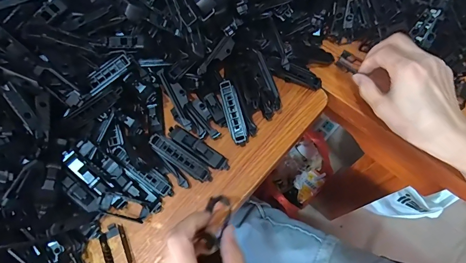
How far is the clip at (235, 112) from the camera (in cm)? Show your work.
Endpoints: (224, 80), (242, 145)
Physical span ≈ 8.0 cm
Apparent span = √((242 - 224)² + (145 - 80)²) = 67 px
Focal length ≈ 300 px
Depth = focal length · physical span / apparent span = 300 · 8.0 / 67 = 35.8 cm
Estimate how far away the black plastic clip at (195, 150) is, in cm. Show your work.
Endpoints: (170, 127), (228, 169)
Physical span ≈ 8.2 cm
Apparent span = √((228 - 170)² + (169 - 127)²) = 72 px
Depth = focal length · physical span / apparent span = 300 · 8.2 / 72 = 34.2 cm
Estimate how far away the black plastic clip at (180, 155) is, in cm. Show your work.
Endpoints: (150, 137), (211, 180)
Physical span ≈ 8.3 cm
Apparent span = √((211 - 150)² + (180 - 137)²) = 75 px
Depth = focal length · physical span / apparent span = 300 · 8.3 / 75 = 33.2 cm
